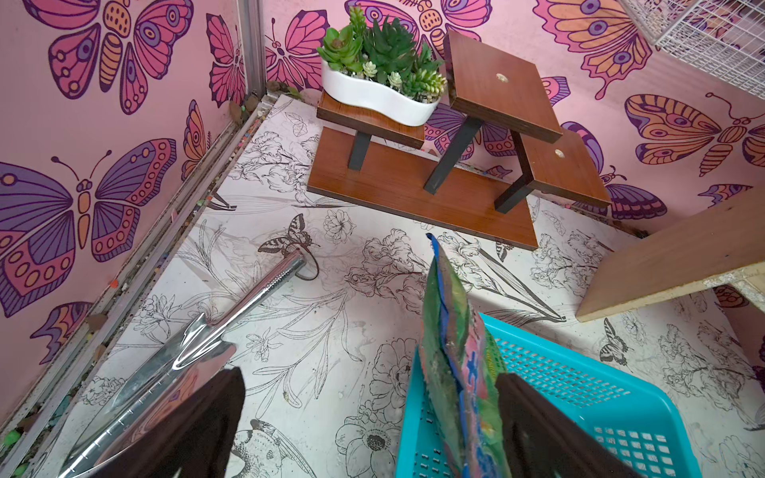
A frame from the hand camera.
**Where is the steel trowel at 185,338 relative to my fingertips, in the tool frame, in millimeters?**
left by 213mm, then down by 153mm, then forward by 164mm

